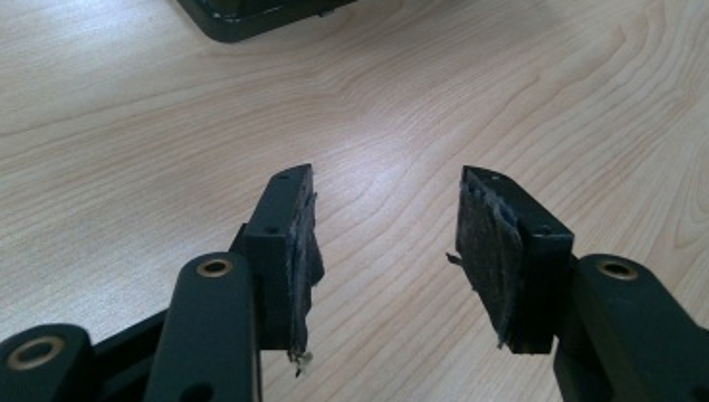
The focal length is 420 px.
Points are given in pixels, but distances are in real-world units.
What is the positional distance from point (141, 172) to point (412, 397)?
0.134 m

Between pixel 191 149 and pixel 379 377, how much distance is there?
0.384 ft

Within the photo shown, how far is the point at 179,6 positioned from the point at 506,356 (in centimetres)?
22.2

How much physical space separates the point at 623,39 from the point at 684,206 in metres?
0.152

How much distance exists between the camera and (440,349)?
0.552 feet

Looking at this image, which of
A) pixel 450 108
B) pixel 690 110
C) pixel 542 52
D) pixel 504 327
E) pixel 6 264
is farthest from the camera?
pixel 690 110

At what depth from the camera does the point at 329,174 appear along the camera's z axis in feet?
0.615

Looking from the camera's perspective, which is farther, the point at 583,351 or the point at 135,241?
the point at 135,241

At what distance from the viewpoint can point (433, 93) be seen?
23.4cm

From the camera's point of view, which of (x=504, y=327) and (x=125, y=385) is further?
(x=504, y=327)

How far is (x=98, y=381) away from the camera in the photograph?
6.2cm

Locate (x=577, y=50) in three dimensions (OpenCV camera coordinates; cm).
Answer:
(16.3, -11.0, 30.5)

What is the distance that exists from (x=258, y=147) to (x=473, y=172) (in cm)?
10.8

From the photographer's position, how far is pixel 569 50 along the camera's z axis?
301mm

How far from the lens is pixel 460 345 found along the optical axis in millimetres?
172

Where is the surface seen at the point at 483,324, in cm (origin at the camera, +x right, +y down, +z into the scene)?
(5.5, 5.3, 18.0)

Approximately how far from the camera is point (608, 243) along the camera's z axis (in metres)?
0.226

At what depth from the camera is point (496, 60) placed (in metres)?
0.267

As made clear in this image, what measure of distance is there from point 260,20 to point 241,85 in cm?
3.8

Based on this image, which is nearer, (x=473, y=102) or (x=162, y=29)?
(x=162, y=29)

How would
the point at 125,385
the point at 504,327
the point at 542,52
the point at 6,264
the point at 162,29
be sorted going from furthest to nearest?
the point at 542,52, the point at 162,29, the point at 6,264, the point at 504,327, the point at 125,385

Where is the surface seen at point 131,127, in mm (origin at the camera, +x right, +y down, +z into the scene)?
(-90, -30, 166)

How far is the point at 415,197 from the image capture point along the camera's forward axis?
0.198 m
